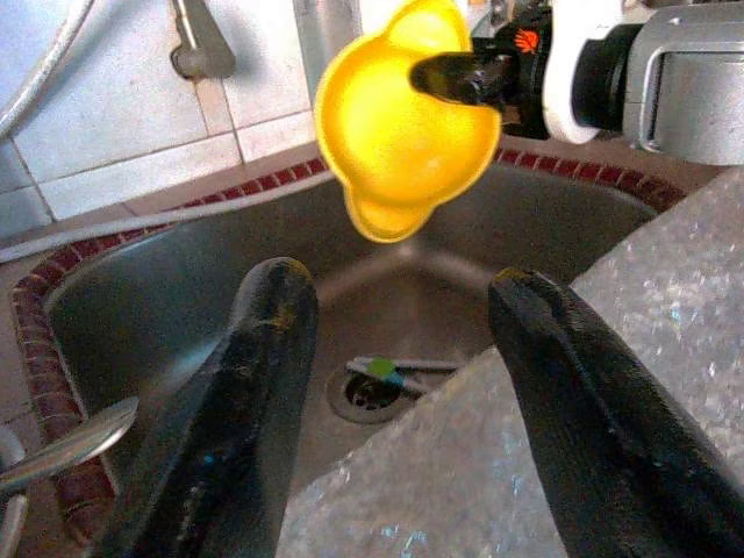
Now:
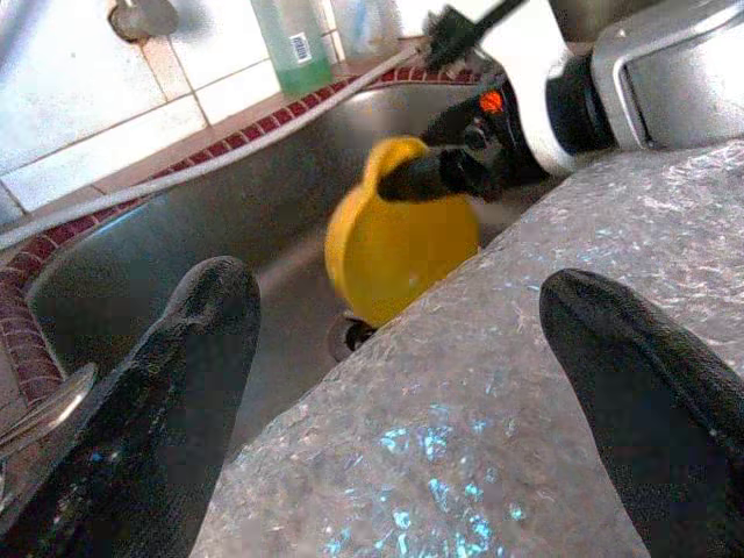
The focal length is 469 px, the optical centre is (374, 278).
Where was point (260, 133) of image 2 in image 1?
[292, 178]
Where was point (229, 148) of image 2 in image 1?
[261, 188]
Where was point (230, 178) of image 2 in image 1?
[258, 217]
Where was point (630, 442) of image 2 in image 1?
on the gripper
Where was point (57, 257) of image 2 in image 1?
[80, 269]
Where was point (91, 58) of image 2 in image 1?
[147, 88]
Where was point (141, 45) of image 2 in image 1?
[195, 82]
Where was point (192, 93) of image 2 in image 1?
[233, 131]
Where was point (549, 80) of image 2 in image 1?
moved
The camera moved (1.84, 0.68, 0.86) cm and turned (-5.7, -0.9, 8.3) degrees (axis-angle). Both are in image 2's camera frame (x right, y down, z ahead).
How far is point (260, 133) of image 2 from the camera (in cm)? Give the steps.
In image 1: (292, 178)
Lens distortion: small
Without the rotation = (292, 178) rotated by (5.7, 0.9, -8.3) degrees = (280, 141)
Parallax in x = 280 − 260 = 20 px
Pixels from centre = 280 − 374 = -94 px
Depth = (focal length × move right − pixels from centre × move ahead) / parallax = (469 × 1.84 − (-94) × 0.86) / 20 = (862.96 − (-80.84)) / 20 = 943.8 / 20 = 47.2 cm
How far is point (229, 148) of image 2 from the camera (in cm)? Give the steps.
In image 1: (261, 188)
Lens distortion: small
Without the rotation = (261, 188) rotated by (5.7, 0.9, -8.3) degrees = (251, 156)
Parallax in x = 251 − 229 = 22 px
Pixels from centre = 251 − 374 = -123 px
Depth = (focal length × move right − pixels from centre × move ahead) / parallax = (469 × 1.84 − (-123) × 0.86) / 22 = (862.96 − (-105.78)) / 22 = 968.74 / 22 = 44.0 cm
